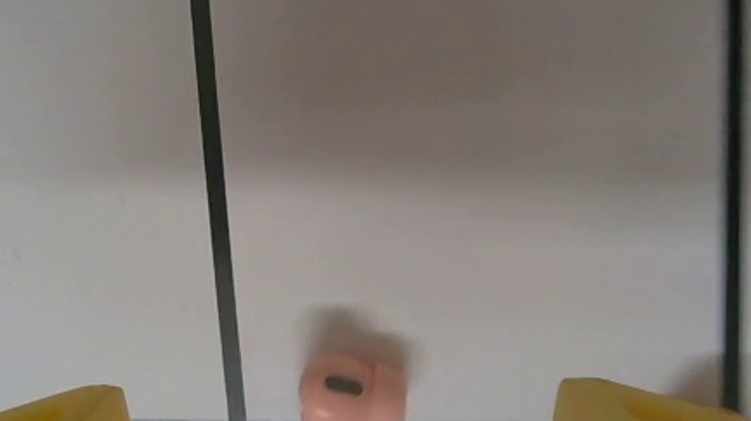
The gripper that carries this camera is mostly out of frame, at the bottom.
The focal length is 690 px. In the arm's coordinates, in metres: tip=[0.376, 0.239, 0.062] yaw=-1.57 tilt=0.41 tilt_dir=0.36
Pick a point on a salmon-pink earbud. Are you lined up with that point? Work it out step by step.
Salmon-pink earbud: at (349, 409)
Where the gripper would land: (372, 313)
Gap right in the image ≈ -0.003 m
Gap up in the image ≈ -0.015 m
Image right, in the arm's axes = (cos(yaw), sin(yaw)) = (cos(-1.57), sin(-1.57)) = (0.001, -1.000)
Image up, in the arm's axes = (-sin(yaw), cos(yaw)) = (1.000, 0.001)
Move = gap right × image right + gap up × image up = -0.003 × (0.001, -1.000) + (-0.015) × (1.000, 0.001) = (-0.015, 0.003) m
Goal = tip + move = (0.376, 0.239) + (-0.015, 0.003) = (0.361, 0.242) m
Length of the move = √((-0.015)² + 0.003²) = 0.015 m
Lined up (within 0.02 m)? 0.015 < 0.02, so yes
